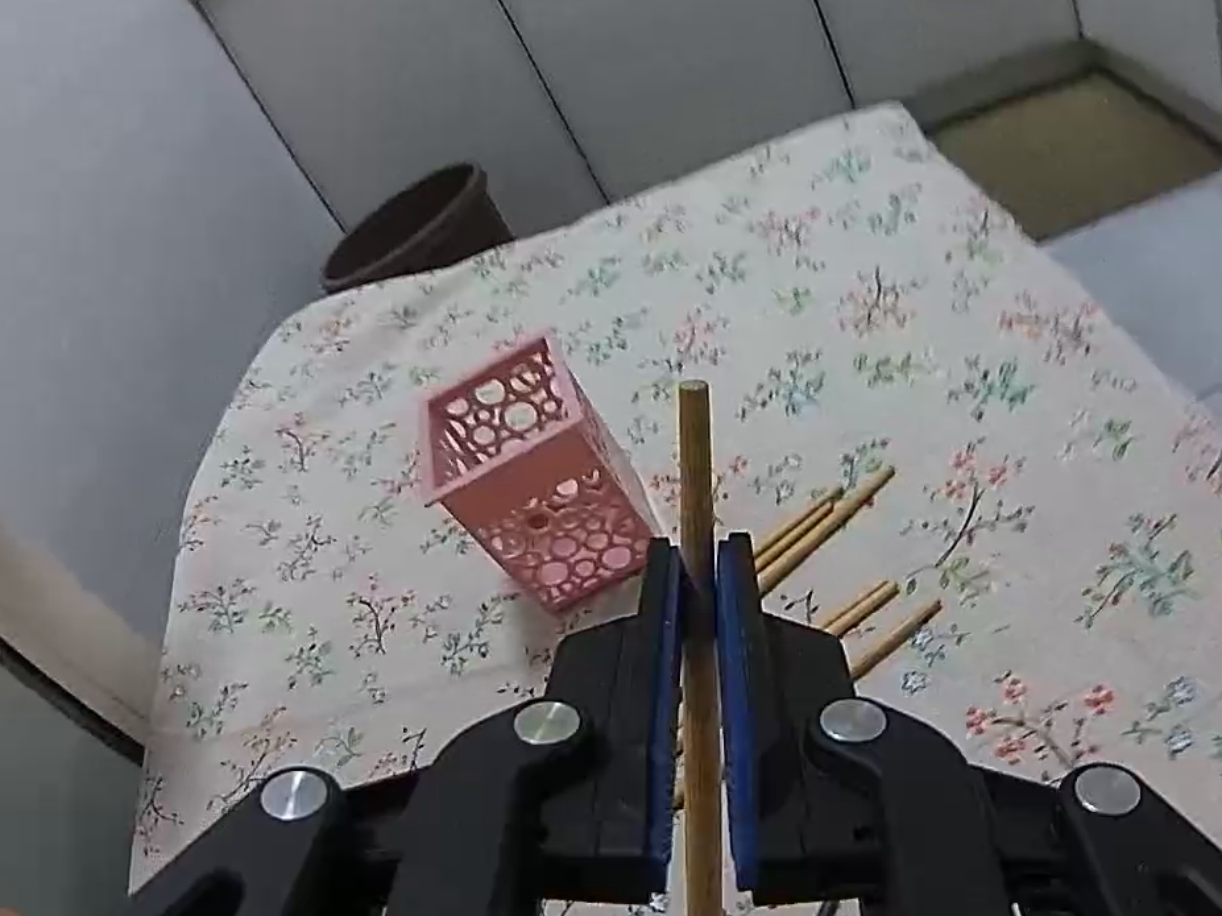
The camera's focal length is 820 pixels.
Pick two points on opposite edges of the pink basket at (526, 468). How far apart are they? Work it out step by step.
Real size ≈ 12.2 cm
Edge pixels: (462, 377), (598, 589)
Size in pixels = √((598 − 462)² + (589 − 377)²) = 252 px
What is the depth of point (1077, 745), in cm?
24.0
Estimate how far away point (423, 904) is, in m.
0.054
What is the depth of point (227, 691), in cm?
42.4
